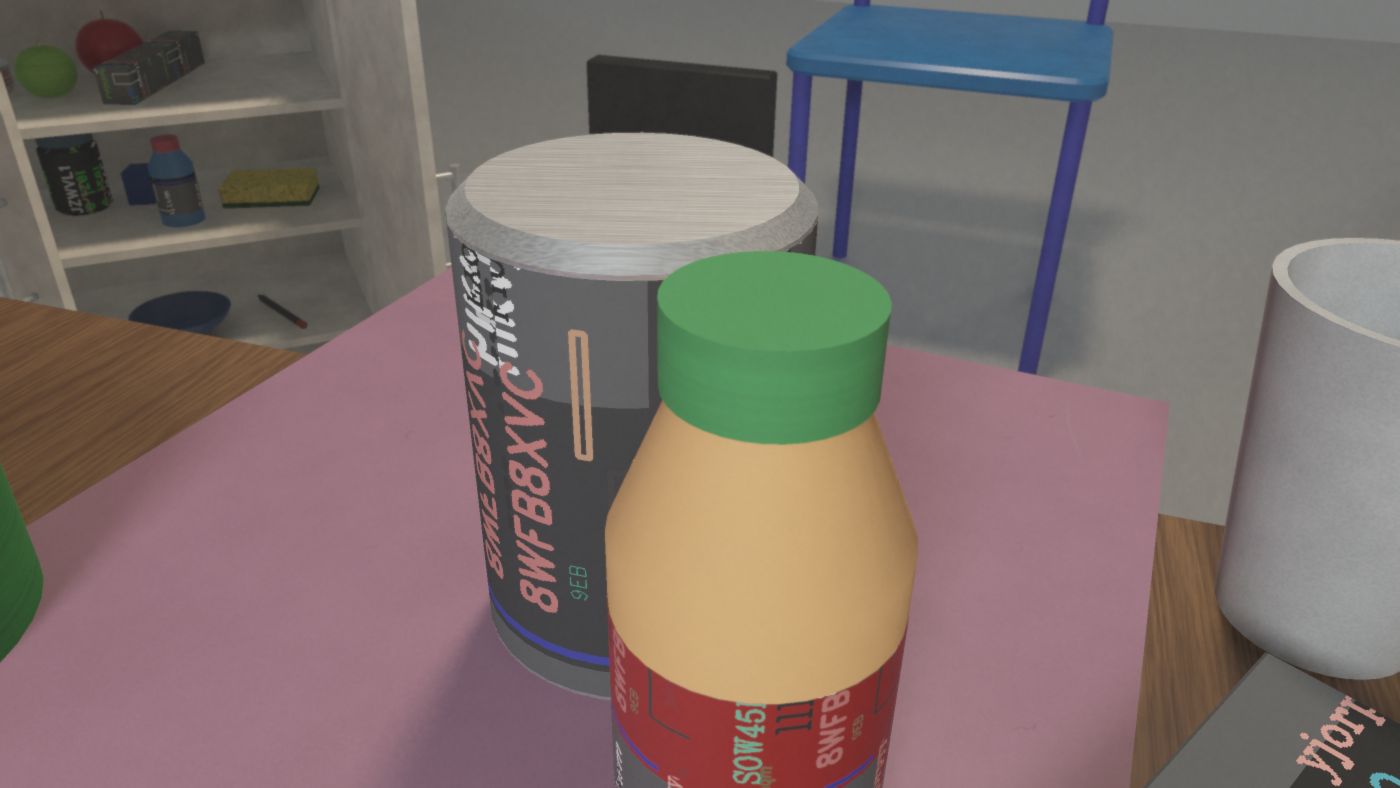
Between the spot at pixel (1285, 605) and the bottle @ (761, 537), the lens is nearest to the bottle @ (761, 537).
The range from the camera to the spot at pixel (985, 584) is two hundred seventy-one millimetres.
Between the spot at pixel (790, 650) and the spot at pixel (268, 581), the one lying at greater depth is the spot at pixel (268, 581).
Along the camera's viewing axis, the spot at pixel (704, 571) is one hundred thirty-four millimetres out.
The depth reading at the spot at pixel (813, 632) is one hundred thirty-four millimetres.
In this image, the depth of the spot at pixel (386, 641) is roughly two hundred fifty millimetres.
